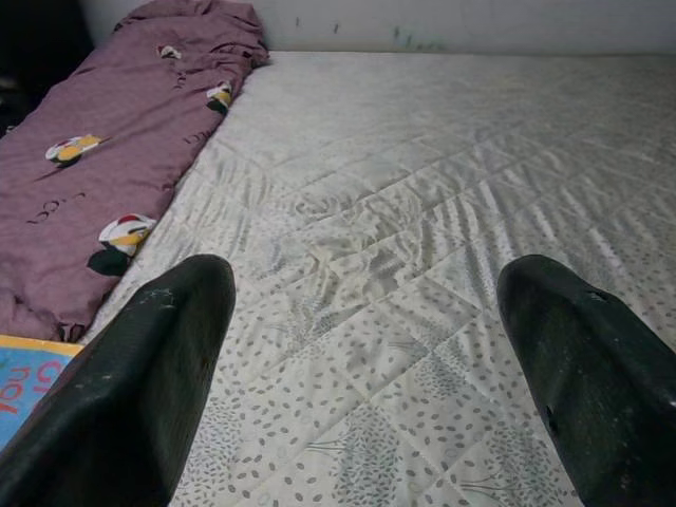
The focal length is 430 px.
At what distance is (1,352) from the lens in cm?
45.1

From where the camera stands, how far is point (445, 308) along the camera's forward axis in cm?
52.3

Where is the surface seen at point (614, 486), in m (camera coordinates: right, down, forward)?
(0.041, 0.035, 0.064)

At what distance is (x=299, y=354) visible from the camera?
1.571 ft

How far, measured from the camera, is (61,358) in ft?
1.488

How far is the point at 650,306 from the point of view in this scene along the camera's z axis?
1.707ft

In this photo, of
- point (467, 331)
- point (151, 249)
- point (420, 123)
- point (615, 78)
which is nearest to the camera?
point (467, 331)

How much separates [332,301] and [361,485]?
217mm

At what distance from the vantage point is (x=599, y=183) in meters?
0.733

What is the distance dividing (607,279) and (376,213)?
32.8cm

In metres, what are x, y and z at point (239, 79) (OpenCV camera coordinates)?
(-0.253, -0.435, 1.056)

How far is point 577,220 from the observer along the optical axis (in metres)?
0.655

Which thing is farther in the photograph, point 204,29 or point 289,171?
point 204,29

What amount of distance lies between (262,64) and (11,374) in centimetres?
99.3

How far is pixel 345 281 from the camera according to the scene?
1.839ft

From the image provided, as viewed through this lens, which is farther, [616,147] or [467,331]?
[616,147]

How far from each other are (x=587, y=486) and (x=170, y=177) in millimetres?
767

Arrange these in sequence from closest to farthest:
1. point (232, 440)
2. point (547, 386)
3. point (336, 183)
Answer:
point (547, 386) → point (232, 440) → point (336, 183)

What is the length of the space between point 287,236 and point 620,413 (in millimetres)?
585

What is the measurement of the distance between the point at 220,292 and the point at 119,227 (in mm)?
609

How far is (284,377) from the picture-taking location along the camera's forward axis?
45.8cm

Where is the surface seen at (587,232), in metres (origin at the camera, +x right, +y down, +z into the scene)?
(0.363, -0.034, 0.630)

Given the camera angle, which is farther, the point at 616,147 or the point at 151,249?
the point at 616,147
